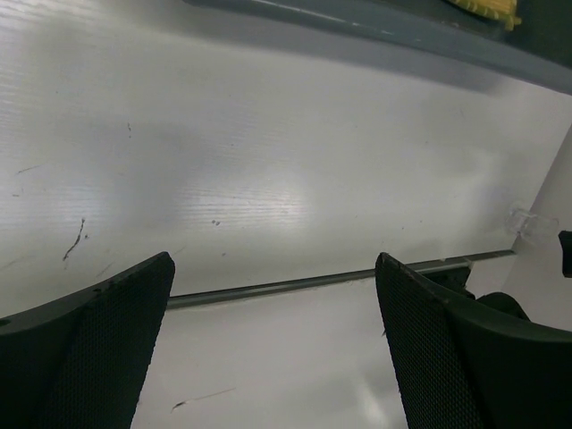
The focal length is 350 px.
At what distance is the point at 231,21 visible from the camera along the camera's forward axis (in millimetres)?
283

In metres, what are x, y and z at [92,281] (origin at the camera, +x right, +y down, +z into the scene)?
(-0.173, 0.057, 0.311)

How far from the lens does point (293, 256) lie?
1.411 feet

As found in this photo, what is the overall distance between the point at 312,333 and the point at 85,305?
452 millimetres

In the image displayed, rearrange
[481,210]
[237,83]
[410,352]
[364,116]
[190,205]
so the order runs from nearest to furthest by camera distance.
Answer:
[410,352] < [237,83] < [190,205] < [364,116] < [481,210]

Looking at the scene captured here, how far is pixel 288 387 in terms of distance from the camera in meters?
0.535

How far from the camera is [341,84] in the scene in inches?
14.34

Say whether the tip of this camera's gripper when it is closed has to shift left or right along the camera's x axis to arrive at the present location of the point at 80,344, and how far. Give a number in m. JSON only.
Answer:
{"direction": "left", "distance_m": 0.043}

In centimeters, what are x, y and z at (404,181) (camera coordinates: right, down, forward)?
(16.3, -4.9, 48.2)

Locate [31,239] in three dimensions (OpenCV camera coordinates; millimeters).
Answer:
(-200, 17, 272)

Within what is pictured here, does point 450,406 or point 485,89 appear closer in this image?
point 450,406

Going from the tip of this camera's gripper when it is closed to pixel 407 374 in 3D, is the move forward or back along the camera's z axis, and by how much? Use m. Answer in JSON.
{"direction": "back", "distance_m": 0.042}

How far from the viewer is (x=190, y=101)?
293 millimetres

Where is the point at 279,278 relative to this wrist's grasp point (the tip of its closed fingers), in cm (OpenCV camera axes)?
(-0.2, 5.8, 28.3)

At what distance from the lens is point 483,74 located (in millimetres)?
477

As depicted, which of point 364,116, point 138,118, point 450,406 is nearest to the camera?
point 450,406

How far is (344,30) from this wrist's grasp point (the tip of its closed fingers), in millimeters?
124

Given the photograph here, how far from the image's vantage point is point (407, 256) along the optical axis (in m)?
0.563

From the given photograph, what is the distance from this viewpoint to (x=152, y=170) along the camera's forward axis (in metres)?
0.300

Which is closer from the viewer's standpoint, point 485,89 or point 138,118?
point 138,118

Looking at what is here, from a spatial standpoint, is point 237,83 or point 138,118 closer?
point 138,118

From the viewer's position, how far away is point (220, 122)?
0.314 meters

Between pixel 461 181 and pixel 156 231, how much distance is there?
1.537 ft

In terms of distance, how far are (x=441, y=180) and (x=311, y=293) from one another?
260 mm

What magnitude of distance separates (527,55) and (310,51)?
0.177 m

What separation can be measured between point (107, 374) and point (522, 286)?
910 mm

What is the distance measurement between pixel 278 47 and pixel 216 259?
216mm
